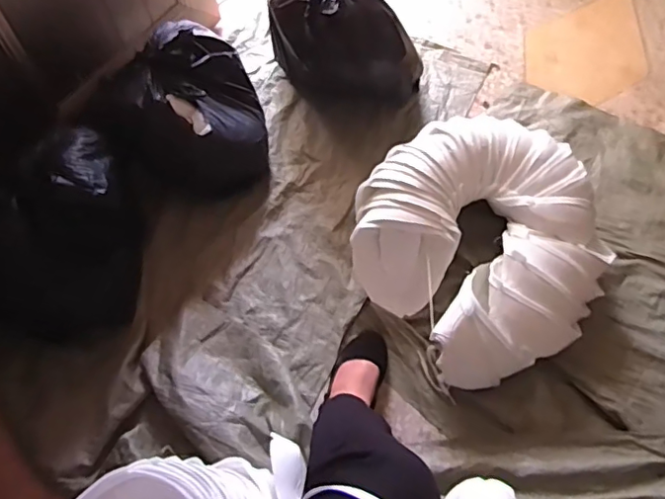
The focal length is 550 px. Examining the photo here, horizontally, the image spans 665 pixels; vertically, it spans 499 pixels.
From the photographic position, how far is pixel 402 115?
56.14 inches

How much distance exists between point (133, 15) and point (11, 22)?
0.331 m

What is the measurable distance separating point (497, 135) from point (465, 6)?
74.2 centimetres

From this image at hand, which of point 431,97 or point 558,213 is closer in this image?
point 558,213

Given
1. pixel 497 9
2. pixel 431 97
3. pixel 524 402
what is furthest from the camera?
pixel 497 9

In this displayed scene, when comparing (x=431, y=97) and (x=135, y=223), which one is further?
(x=431, y=97)

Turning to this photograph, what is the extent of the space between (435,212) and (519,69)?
0.684 metres

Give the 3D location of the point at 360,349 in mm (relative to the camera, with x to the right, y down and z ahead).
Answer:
(50, 189, 1079)

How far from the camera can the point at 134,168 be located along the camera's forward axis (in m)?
1.126

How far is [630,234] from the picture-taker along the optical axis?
1.218m

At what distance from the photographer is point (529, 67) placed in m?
1.516

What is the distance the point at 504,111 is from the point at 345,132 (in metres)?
0.424

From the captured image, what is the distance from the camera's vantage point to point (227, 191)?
4.032 ft

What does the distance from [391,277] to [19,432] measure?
2.488ft

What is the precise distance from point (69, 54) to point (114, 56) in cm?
12.7

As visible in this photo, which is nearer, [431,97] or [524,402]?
[524,402]

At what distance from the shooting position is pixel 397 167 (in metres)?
1.118

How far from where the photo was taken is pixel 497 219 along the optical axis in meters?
1.212

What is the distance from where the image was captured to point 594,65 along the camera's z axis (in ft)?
4.911

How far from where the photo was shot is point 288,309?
113.2cm

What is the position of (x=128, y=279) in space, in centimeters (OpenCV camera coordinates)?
(-43.5, 6.2, 115.4)

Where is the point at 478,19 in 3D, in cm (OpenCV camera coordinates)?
(43.5, -69.2, 163.2)

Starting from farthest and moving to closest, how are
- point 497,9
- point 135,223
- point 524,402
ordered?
1. point 497,9
2. point 135,223
3. point 524,402
